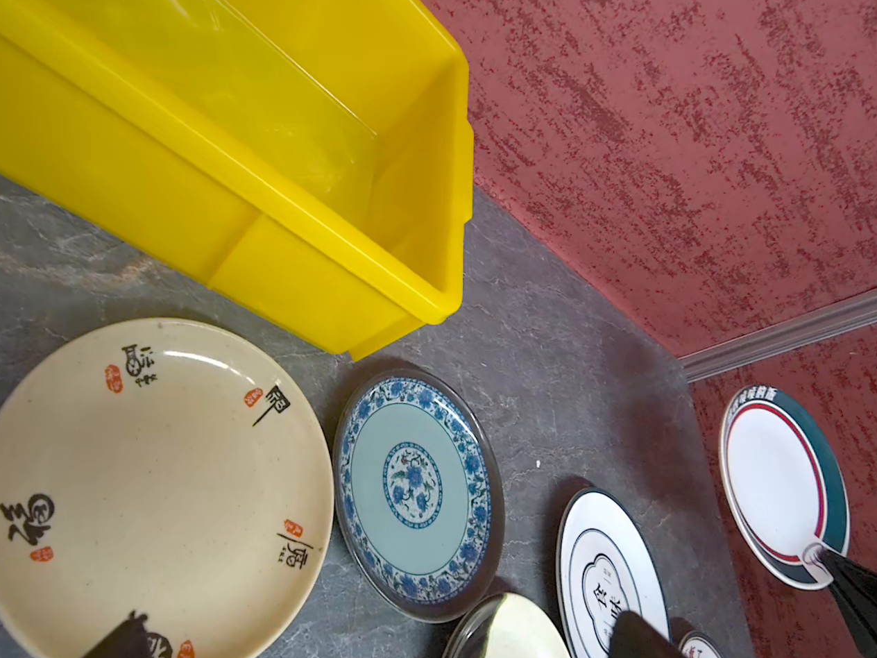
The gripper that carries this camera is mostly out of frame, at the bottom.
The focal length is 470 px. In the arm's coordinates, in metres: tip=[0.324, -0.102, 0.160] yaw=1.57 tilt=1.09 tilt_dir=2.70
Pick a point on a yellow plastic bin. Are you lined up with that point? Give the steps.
Yellow plastic bin: at (224, 141)
Going straight down, the gripper lands at: (152, 638)
Error right in the image ≈ -0.035 m (as if seen from straight overhead; perspective puts the point's pixel right of the landing spot)
Error up in the image ≈ 0.156 m
Image right, in the arm's axes = (cos(yaw), sin(yaw)) = (cos(1.57), sin(1.57)) = (0.001, 1.000)
Image up, in the arm's axes = (-sin(yaw), cos(yaw)) = (-1.000, 0.001)
Move = error right × image right + error up × image up = -0.035 × (0.001, 1.000) + 0.156 × (-1.000, 0.001) = (-0.156, -0.035) m
Goal = tip + move = (0.324, -0.102) + (-0.156, -0.035) = (0.168, -0.137) m
Length of the move = √((-0.156)² + (-0.035)²) = 0.160 m
Lined up (within 0.02 m)? 0.160 ≥ 0.02, so no
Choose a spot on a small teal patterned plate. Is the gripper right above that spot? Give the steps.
Small teal patterned plate: at (415, 486)
Going straight down, the gripper lands at: (152, 638)
Error right in the image ≈ 0.154 m
Error up in the image ≈ 0.084 m
Image right, in the arm's axes = (cos(yaw), sin(yaw)) = (cos(1.57), sin(1.57)) = (0.001, 1.000)
Image up, in the arm's axes = (-sin(yaw), cos(yaw)) = (-1.000, 0.001)
Move = error right × image right + error up × image up = 0.154 × (0.001, 1.000) + 0.084 × (-1.000, 0.001) = (-0.084, 0.154) m
Goal = tip + move = (0.324, -0.102) + (-0.084, 0.154) = (0.240, 0.052) m
Length of the move = √((-0.084)² + 0.154²) = 0.175 m
Lined up (within 0.02 m)? 0.175 ≥ 0.02, so no
